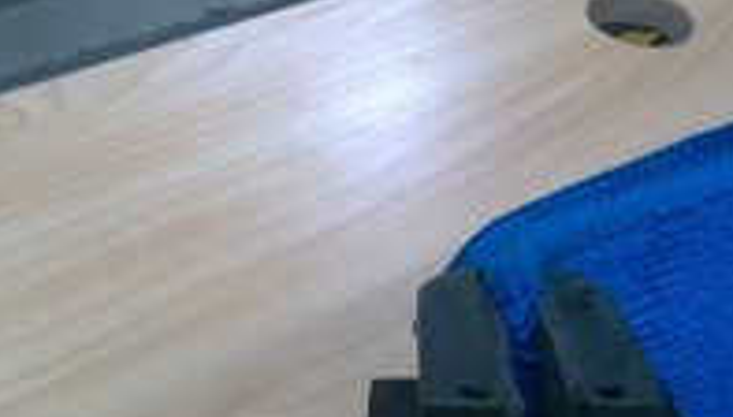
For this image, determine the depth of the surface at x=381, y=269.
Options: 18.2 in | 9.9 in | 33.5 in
9.9 in
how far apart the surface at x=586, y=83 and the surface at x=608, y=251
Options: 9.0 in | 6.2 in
9.0 in
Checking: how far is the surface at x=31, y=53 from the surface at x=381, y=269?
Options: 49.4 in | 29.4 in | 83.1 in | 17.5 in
49.4 in
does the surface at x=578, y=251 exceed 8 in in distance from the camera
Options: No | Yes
No
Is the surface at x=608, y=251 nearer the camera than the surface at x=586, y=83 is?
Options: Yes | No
Yes
